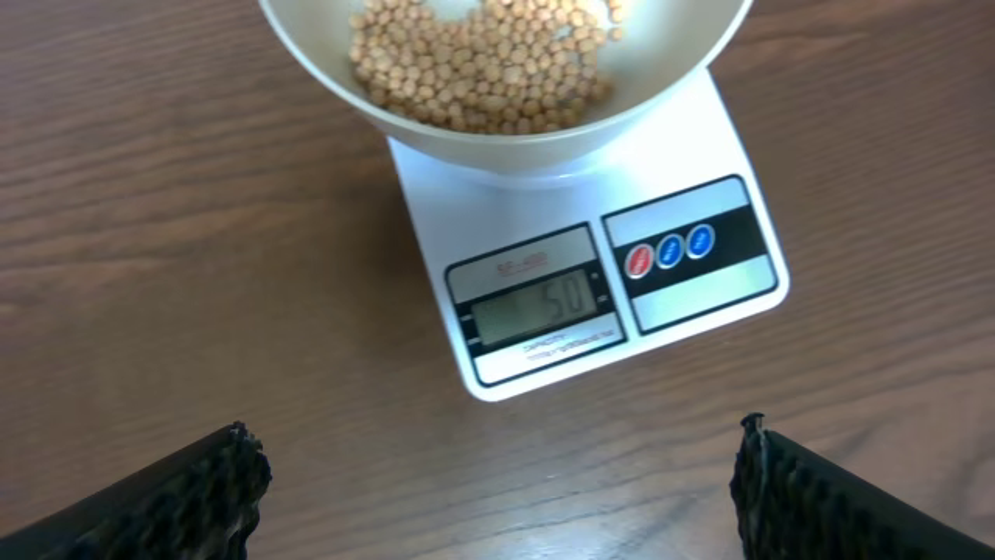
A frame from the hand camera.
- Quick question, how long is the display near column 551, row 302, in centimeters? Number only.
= 5.1
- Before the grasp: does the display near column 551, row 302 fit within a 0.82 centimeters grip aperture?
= Nope.
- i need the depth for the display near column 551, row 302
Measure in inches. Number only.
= 8.6
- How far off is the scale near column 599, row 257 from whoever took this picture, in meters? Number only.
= 0.222
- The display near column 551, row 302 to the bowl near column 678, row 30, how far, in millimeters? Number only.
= 123
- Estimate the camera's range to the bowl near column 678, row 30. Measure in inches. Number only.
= 8.0
